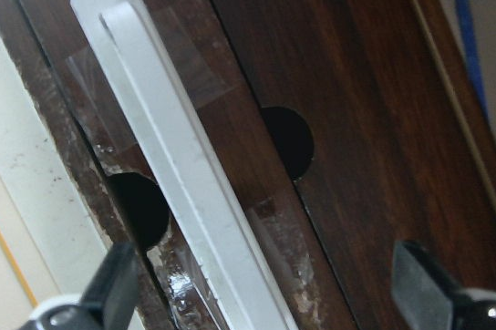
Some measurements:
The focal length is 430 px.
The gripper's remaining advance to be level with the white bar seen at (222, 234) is 0.4 in.
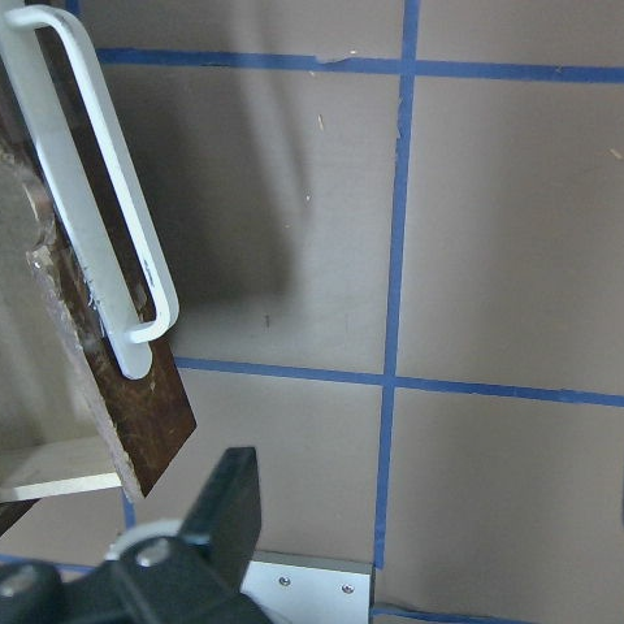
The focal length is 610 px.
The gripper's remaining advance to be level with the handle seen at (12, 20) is 5.5 in.
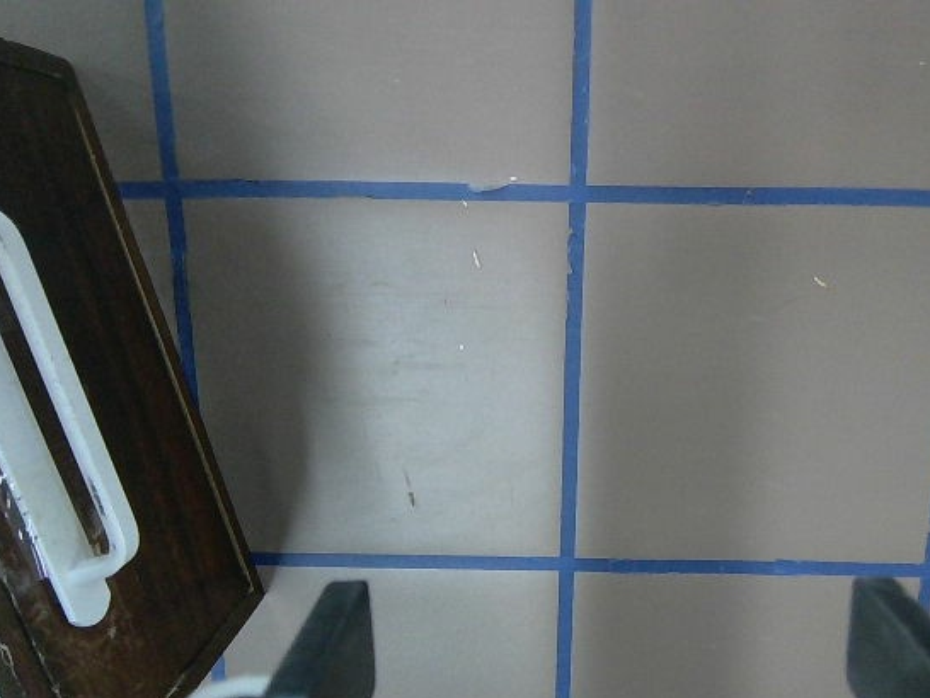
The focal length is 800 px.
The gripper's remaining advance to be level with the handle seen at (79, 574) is 6.6 in.
